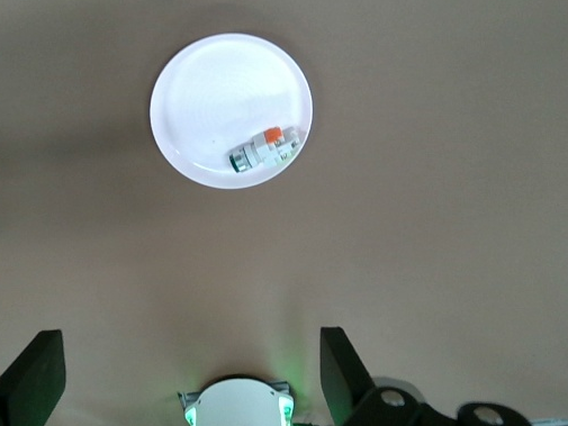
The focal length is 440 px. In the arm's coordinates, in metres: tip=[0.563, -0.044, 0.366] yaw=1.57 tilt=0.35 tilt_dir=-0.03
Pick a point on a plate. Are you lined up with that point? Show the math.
Plate: at (207, 103)
Where the gripper would land: (211, 85)
Offset right in the picture ~ -0.004 m
Offset up in the picture ~ -0.021 m
Picture right, in the arm's axes = (cos(yaw), sin(yaw)) = (cos(1.57), sin(1.57)) = (0.001, 1.000)
Picture up, in the arm's axes = (-sin(yaw), cos(yaw)) = (-1.000, 0.001)
Move = offset right * picture right + offset up * picture up = -0.004 * (0.001, 1.000) + (-0.021) * (-1.000, 0.001) = (0.021, -0.004) m
Target = tip + move = (0.563, -0.044) + (0.021, -0.004) = (0.584, -0.048) m
Length of the move = sqrt(0.021**2 + (-0.004)**2) = 0.021 m
Lined up (within 0.02 m)? 0.021 >= 0.02, so no
